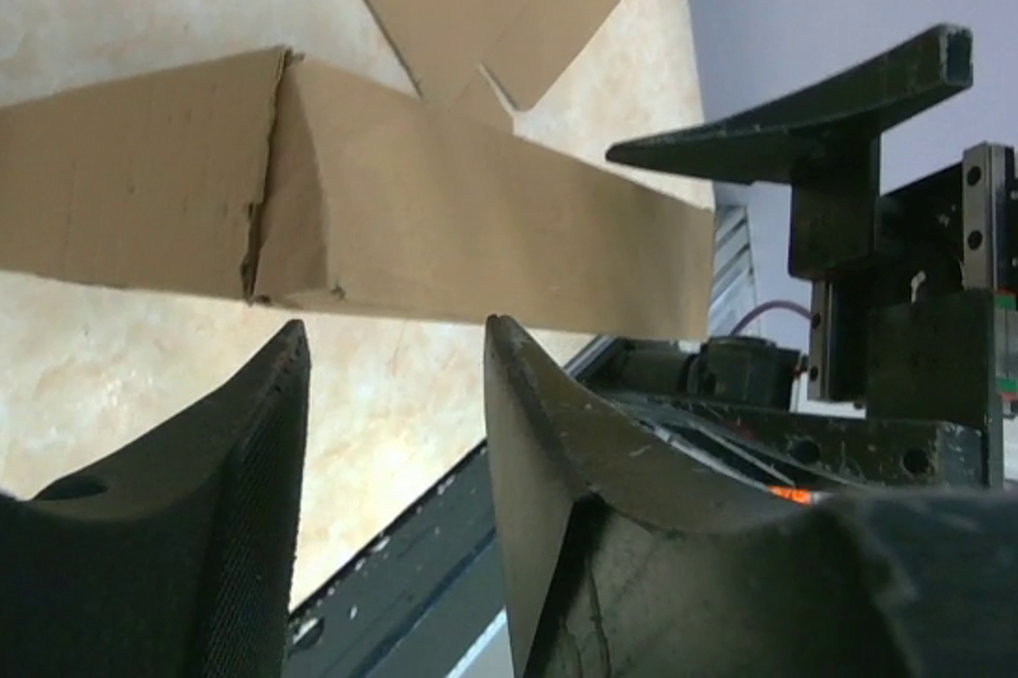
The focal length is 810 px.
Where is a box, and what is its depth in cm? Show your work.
Position in the image: (247, 176)
Opposite edges: (335, 311), (360, 77)
Size in the image = sqrt((360 - 335)**2 + (311 - 77)**2) = 235 px
Real size ~ 5.8 cm
Depth = focal length * real size / size in the image = 810 * 5.8 / 235 = 20.0 cm
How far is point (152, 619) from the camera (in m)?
0.06
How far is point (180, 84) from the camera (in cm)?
21.5
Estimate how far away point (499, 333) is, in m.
0.14
